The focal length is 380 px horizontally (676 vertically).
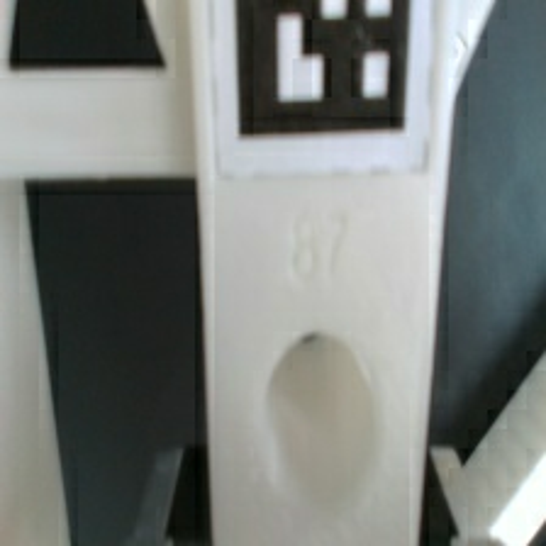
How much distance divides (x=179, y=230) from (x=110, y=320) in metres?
0.04

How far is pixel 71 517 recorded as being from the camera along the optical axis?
7.81 inches

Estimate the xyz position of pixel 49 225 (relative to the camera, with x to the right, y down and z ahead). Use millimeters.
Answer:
(-107, -12, 183)

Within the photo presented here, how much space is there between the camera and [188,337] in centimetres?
19.9

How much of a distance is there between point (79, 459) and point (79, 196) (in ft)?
0.25

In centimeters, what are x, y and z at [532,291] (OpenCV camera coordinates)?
(14.3, 0.7, 21.6)

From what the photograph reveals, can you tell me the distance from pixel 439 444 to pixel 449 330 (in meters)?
0.04

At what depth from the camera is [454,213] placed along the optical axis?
0.672 feet

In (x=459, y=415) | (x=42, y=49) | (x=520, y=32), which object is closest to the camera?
(x=42, y=49)

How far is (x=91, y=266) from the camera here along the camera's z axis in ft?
0.62

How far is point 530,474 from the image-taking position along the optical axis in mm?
198

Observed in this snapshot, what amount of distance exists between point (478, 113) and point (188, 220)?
151mm

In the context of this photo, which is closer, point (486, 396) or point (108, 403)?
point (108, 403)

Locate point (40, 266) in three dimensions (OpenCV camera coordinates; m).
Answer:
(-0.107, 0.000, 0.175)

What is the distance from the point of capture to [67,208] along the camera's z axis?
18.3 cm

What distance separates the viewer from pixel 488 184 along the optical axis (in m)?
0.20

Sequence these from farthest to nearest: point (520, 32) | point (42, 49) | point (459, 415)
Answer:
point (459, 415) → point (520, 32) → point (42, 49)

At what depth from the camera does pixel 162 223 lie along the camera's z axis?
0.619ft

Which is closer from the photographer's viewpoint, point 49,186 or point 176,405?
point 49,186

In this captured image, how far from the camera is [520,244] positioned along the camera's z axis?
21.1cm

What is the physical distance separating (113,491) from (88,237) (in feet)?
0.25

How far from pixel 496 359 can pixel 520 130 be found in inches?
2.83
